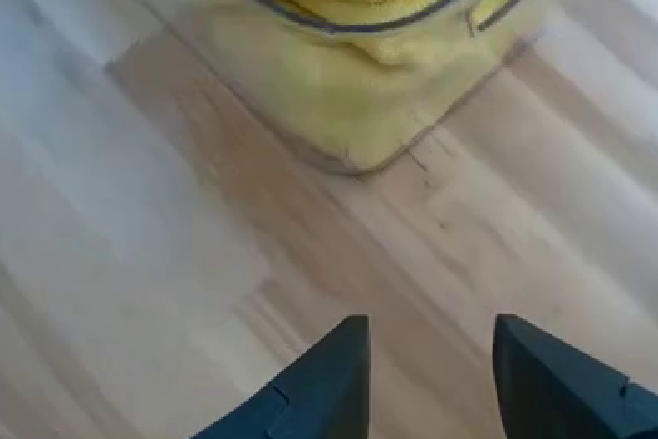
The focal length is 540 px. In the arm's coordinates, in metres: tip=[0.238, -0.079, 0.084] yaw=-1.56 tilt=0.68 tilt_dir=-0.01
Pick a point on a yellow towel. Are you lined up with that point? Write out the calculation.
Yellow towel: pixel (351, 75)
Where the gripper would land if lowered vertically: (412, 378)
Offset right in the picture ≈ -0.023 m
Offset up in the picture ≈ 0.100 m
Picture right, in the arm's axes = (cos(yaw), sin(yaw)) = (cos(-1.56), sin(-1.56)) = (0.011, -1.000)
Picture up, in the arm's axes = (-sin(yaw), cos(yaw)) = (1.000, 0.011)
Move = offset right × picture right + offset up × picture up = -0.023 × (0.011, -1.000) + 0.100 × (1.000, 0.011) = (0.100, 0.024) m
Goal = tip + move = (0.238, -0.079) + (0.100, 0.024) = (0.338, -0.055) m
Distance to move = √(0.100² + 0.024²) = 0.103 m
Lined up (within 0.02 m)? 0.103 ≥ 0.02, so no
